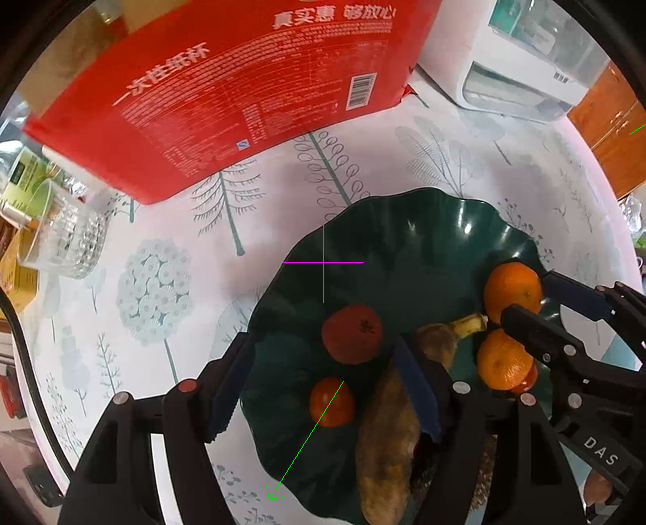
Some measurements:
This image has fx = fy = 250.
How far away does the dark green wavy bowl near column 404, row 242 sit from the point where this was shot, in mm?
~154 millimeters

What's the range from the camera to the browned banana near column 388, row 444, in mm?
~103 millimeters

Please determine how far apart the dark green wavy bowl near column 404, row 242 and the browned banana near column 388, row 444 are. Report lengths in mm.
~121 millimeters

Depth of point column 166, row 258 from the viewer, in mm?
~171 millimeters

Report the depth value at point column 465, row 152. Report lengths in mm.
~186 millimeters

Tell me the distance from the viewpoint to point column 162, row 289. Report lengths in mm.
~166 millimeters

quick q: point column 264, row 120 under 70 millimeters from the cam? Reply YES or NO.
NO

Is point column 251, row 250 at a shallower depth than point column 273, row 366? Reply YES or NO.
NO

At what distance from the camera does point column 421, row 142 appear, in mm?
~188 millimeters

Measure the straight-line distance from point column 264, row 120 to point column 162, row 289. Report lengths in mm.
~149 millimeters

